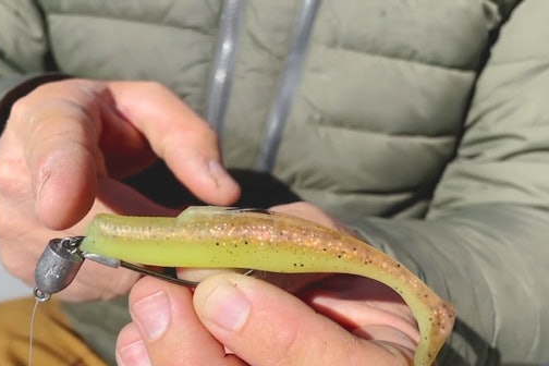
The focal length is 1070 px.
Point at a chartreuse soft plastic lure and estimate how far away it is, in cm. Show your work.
Position in the image: (266, 253)
Opposite edges: (96, 217), (452, 308)
Span in pixels = √((452 − 96)² + (308 − 217)²) = 367 px
Real span ≈ 10.5 cm
Depth = focal length × real span ÷ span in pixels = 1070 × 10.5 ÷ 367 = 30.6 cm
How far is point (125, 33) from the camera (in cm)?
45.4
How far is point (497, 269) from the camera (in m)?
0.388
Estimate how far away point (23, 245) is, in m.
0.390
